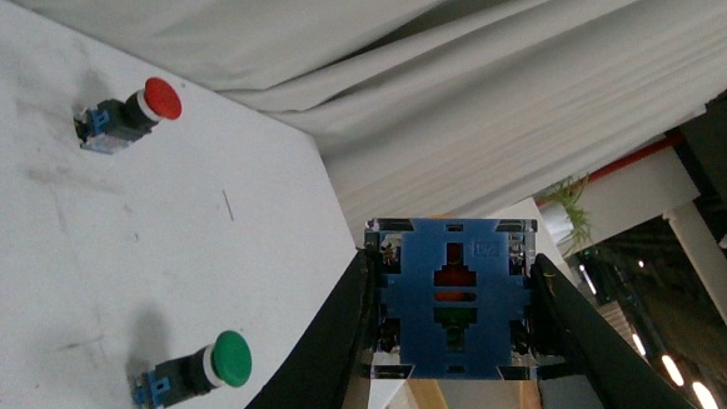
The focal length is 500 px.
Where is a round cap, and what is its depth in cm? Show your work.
Pixel: (232, 362)
Edges: (231, 330), (231, 385)
Size in the image = 385 - 330 = 55 px
Physical size ≈ 3.7 cm
Distance = focal length * physical size / size in the image = 500 * 3.7 / 55 = 33.6 cm
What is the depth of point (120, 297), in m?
0.375
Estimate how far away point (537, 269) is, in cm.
9.3
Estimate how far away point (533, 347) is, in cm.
9.1
